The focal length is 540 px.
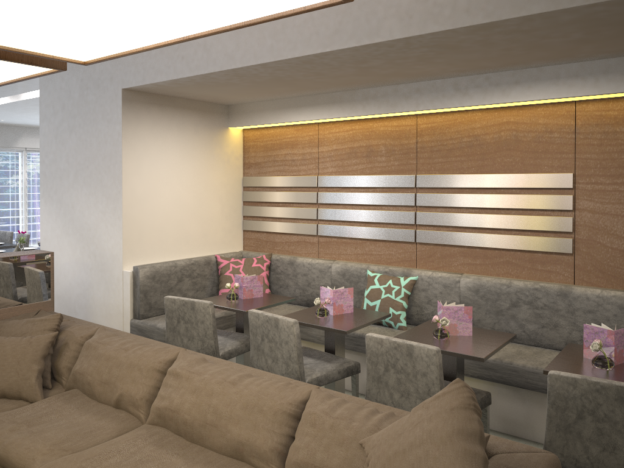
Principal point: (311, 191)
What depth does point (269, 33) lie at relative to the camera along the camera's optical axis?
314cm

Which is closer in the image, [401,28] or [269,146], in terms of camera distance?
[401,28]

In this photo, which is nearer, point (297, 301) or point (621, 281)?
point (621, 281)

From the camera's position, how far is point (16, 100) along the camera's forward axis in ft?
22.2

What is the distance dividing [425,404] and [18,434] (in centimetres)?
180

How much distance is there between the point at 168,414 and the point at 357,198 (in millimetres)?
2394

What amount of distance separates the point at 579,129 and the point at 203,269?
2969 mm

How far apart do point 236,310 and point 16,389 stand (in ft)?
4.23

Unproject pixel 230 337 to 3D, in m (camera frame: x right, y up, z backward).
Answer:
(-0.53, -0.95, -3.51)

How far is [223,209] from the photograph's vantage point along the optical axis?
4.87m

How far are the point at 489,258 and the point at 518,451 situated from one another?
208 centimetres

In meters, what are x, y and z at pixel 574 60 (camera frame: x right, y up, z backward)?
(1.51, 0.76, -3.11)

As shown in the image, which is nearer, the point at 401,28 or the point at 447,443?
the point at 447,443

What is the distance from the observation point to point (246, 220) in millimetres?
5026

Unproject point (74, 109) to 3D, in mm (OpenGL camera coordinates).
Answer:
(-1962, 678, -4441)

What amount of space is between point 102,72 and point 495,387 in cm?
357

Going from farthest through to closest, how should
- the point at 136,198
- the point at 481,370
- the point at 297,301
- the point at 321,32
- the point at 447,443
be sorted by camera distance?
the point at 297,301 → the point at 136,198 → the point at 481,370 → the point at 321,32 → the point at 447,443

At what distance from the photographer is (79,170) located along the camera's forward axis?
4.40 m

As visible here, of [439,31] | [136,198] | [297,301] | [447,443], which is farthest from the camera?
[297,301]

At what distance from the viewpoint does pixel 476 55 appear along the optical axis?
299cm

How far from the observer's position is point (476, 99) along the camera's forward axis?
11.6 ft

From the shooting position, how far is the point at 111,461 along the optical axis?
207 centimetres

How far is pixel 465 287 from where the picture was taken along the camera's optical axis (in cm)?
359
